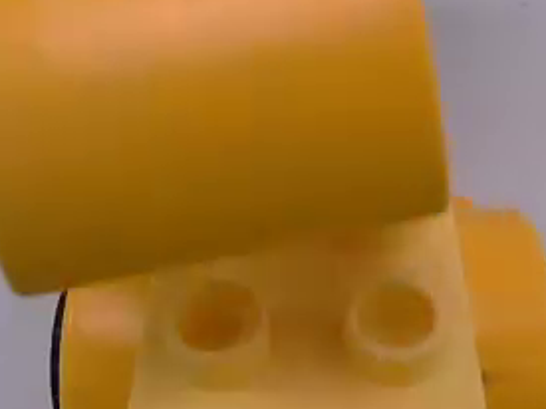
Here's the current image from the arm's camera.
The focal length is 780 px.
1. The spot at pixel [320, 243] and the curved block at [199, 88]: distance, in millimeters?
26 millimeters
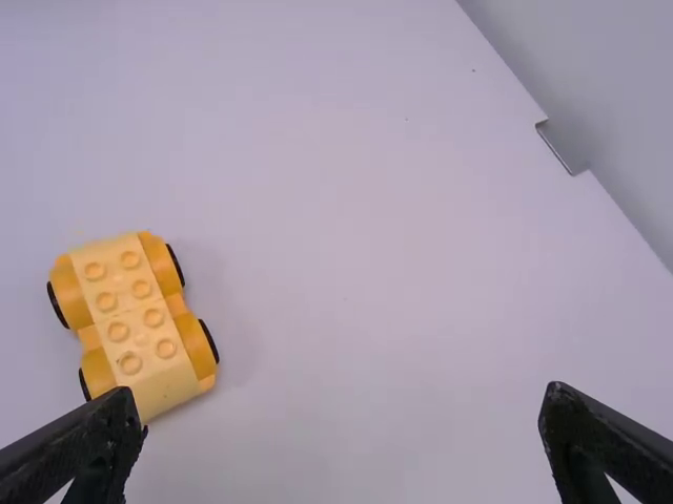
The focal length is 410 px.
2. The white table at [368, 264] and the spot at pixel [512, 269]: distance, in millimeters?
123 millimeters
